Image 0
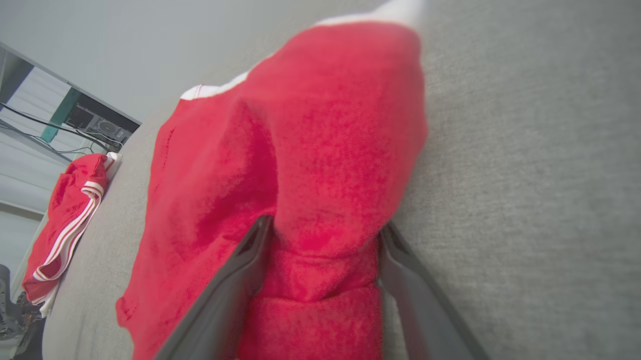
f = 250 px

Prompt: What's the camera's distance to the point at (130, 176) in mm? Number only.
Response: 318

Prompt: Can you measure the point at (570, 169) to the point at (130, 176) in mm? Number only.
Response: 407

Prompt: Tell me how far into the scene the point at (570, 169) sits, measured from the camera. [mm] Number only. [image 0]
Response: 64

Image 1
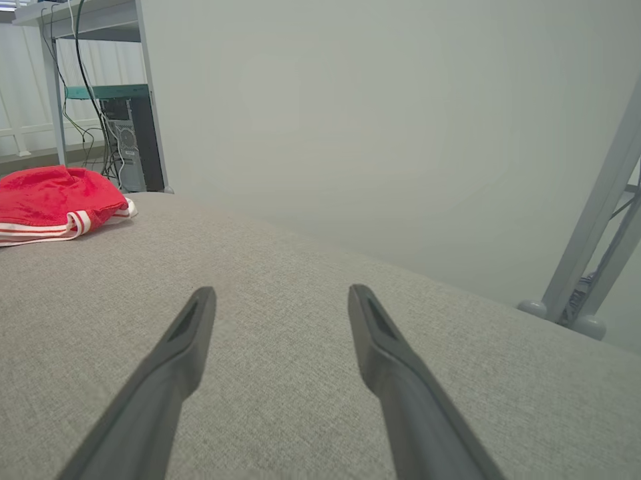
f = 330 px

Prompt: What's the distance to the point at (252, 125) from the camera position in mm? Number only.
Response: 730

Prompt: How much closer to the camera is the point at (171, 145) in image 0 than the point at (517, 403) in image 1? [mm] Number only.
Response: 50

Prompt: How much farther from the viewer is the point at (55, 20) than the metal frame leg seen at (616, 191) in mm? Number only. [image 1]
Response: 601

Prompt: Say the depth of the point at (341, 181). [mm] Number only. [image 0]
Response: 74

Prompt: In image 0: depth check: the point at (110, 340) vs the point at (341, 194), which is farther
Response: point at (110, 340)

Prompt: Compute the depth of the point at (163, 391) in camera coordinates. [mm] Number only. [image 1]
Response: 66

